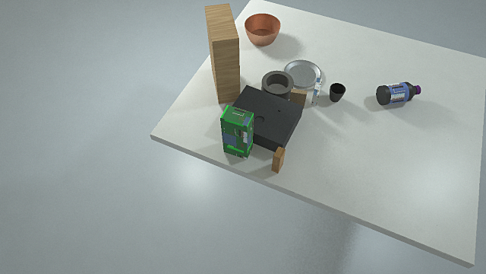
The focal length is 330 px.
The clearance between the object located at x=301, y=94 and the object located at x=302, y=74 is 71 mm.
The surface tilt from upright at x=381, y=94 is 0 deg.
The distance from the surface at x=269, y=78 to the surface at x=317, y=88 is 164 mm.
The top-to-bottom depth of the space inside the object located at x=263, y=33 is 58 mm.
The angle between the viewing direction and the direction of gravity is 34 deg.
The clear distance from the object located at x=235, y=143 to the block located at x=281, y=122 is 14 mm.
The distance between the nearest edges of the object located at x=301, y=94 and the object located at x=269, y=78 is 9 mm.
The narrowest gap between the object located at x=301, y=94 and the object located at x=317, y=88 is 21 mm.
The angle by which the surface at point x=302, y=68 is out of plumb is 88 deg.
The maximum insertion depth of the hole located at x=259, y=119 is 6 mm.
